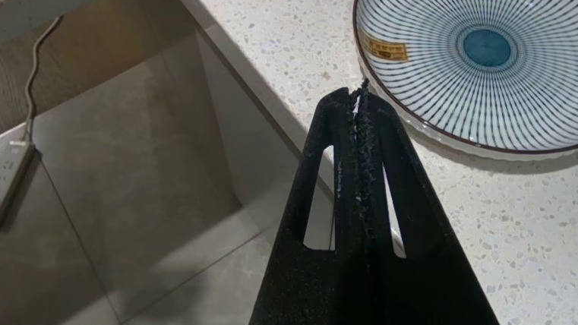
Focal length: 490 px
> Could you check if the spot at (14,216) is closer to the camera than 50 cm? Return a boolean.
false
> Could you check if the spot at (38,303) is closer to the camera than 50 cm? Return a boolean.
false
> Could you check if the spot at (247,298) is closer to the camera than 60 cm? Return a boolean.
false
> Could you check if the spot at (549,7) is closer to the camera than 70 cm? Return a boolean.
true
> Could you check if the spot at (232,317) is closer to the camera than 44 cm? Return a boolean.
false
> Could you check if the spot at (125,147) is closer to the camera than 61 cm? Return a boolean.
false
